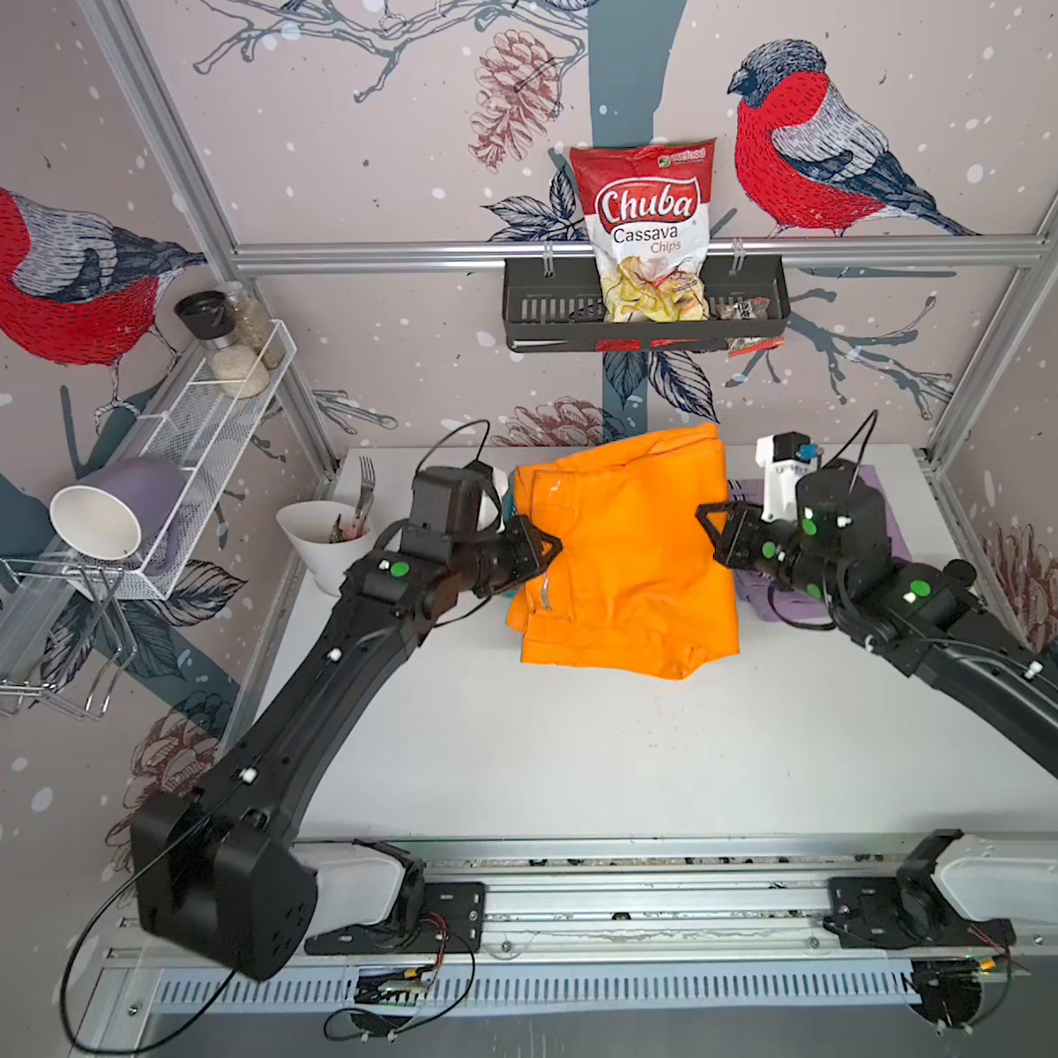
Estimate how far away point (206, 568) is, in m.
0.930
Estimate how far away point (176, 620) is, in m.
0.863
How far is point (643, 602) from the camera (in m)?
0.754
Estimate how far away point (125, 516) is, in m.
0.620
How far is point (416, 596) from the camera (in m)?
0.532
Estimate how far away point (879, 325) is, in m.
1.100
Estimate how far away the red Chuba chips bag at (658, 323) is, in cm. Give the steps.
Opposite edges: (610, 324), (706, 322)
Actual size ≈ 13.4 cm
Size in the image = √((706 - 610)² + (324 - 322)²) = 96 px
Focal length ≈ 640 px
Distance = focal length × actual size / size in the image = 640 × 13.4 / 96 = 89.3 cm
